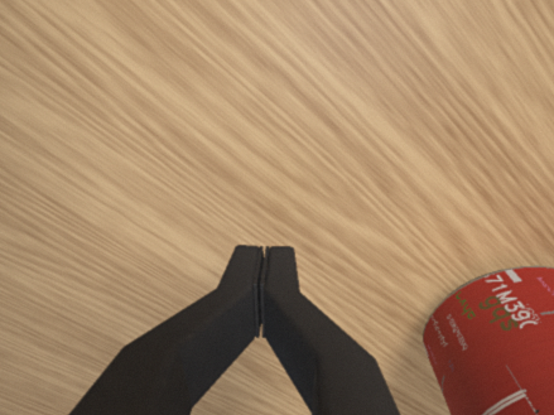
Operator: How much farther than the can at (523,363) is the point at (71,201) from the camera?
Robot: approximately 2.7 cm
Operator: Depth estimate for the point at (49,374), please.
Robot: approximately 18.7 cm
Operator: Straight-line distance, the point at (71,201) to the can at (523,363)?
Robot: approximately 17.0 cm
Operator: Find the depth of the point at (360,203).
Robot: approximately 12.7 cm
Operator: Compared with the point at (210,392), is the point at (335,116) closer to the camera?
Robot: yes
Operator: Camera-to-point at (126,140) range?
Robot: approximately 11.9 cm
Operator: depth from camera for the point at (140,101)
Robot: approximately 11.2 cm
